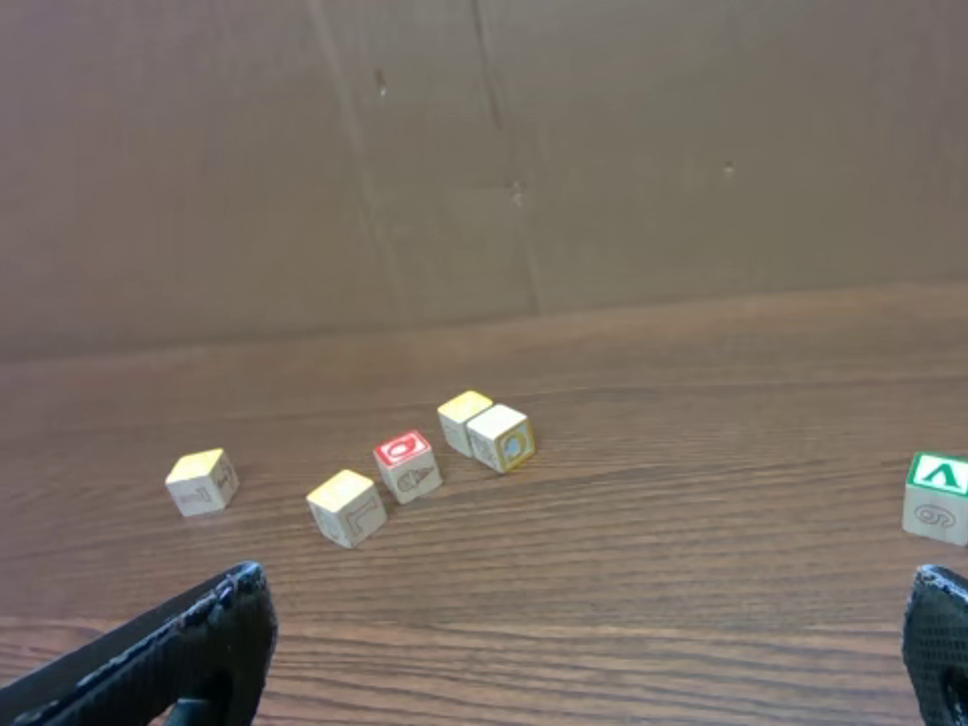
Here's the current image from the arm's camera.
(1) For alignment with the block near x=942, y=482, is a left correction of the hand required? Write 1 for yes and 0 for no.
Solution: 0
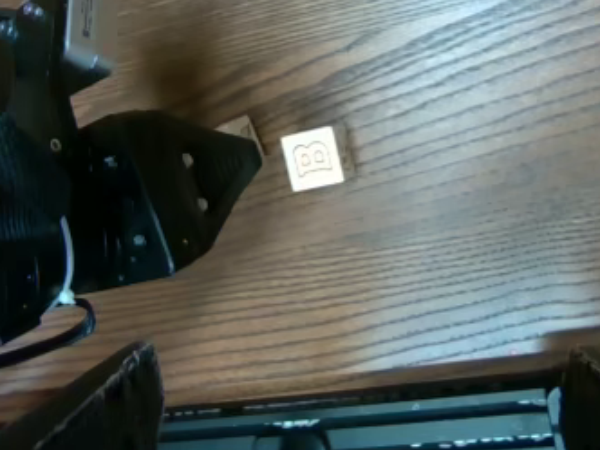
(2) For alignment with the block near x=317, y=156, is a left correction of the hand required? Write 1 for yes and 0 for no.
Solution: 1
